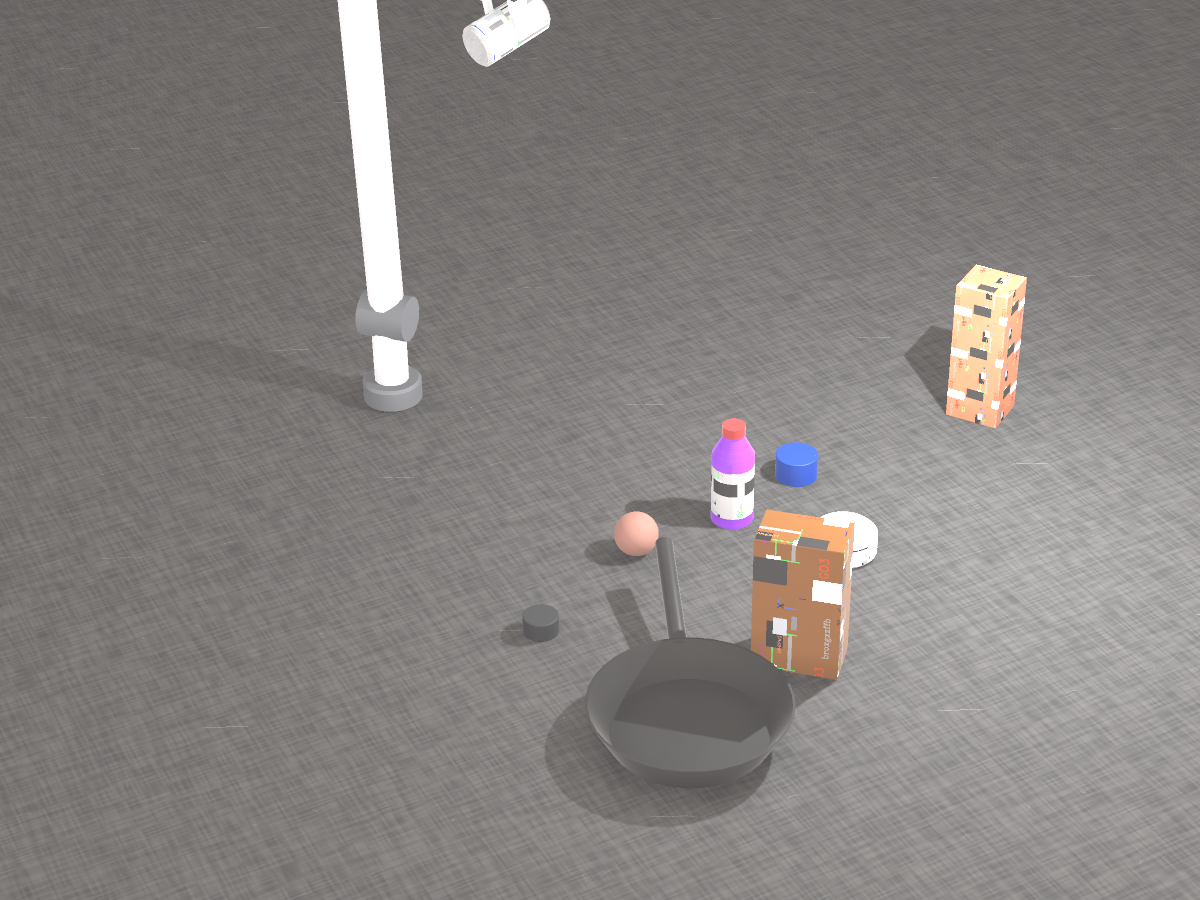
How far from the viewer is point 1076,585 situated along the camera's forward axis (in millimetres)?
2932

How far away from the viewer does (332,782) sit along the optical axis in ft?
8.663

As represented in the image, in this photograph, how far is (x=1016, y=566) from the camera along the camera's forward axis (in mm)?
2967

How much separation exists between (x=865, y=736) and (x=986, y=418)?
692 mm

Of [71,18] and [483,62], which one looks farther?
[71,18]

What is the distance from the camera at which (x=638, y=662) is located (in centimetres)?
276.6

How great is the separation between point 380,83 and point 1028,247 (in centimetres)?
115.8

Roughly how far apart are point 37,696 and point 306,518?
17.99 inches

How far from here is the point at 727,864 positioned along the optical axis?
2522mm

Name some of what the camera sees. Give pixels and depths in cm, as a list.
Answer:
- bottle [732,477]: 299.8 cm
- cylinder [540,623]: 283.9 cm

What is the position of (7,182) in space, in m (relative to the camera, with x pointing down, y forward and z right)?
(-0.443, 3.900, -0.982)

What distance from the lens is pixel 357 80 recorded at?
118.49 inches

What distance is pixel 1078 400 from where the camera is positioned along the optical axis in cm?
329.4

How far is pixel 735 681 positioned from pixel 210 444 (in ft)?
2.880

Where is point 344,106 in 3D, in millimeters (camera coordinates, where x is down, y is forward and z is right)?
(-603, 4133, -448)

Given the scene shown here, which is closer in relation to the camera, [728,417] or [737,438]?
[737,438]

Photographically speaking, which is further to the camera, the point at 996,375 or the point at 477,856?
the point at 996,375

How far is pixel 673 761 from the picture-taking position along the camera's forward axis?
265.7cm
